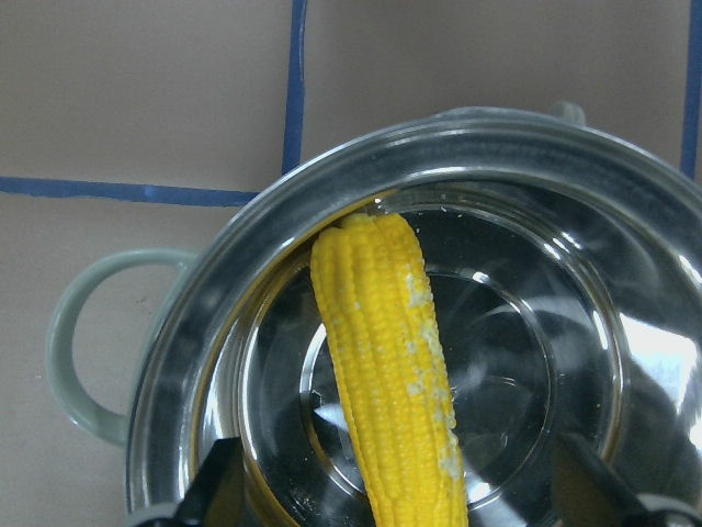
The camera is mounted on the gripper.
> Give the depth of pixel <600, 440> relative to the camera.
26 centimetres
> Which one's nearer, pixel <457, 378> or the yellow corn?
The yellow corn
